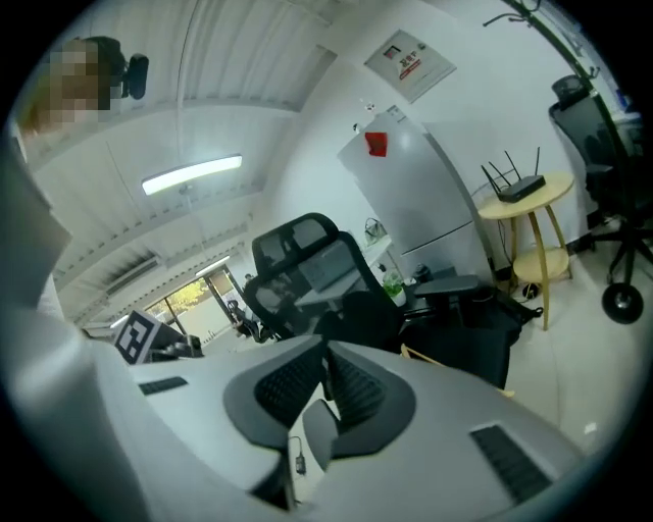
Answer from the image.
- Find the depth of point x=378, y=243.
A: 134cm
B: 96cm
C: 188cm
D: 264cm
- A
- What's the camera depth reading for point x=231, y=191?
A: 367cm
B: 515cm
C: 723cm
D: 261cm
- D
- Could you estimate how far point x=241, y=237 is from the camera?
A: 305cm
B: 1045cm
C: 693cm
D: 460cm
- D
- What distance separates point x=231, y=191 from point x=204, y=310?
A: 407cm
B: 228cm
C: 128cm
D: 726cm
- A
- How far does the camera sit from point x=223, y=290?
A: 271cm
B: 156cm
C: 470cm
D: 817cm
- C
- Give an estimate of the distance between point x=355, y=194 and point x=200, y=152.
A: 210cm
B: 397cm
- A
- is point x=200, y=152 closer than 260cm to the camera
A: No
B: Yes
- B
